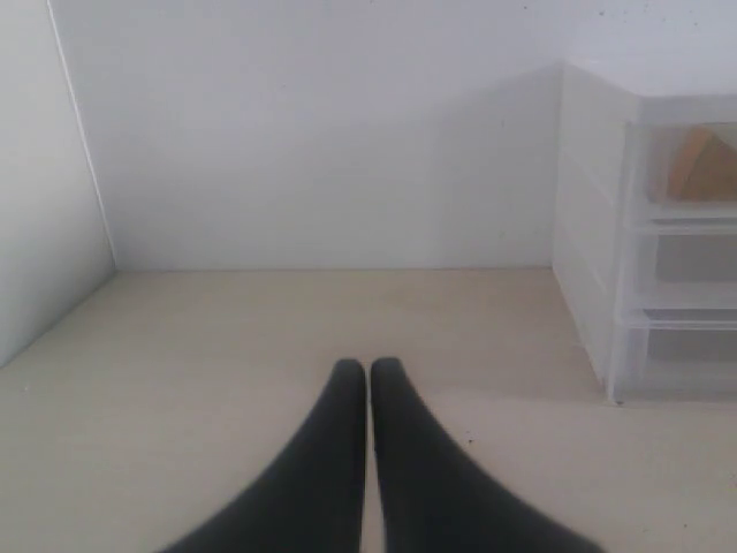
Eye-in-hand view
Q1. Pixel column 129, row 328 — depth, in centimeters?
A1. 59.6 cm.

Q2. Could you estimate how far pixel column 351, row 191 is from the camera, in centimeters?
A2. 66.0 cm.

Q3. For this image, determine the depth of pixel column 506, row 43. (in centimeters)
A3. 57.7 cm.

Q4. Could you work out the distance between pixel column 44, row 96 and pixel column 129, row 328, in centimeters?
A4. 26.8 cm.

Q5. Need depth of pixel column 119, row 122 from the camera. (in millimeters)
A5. 666 mm.

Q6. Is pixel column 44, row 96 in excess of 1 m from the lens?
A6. No.

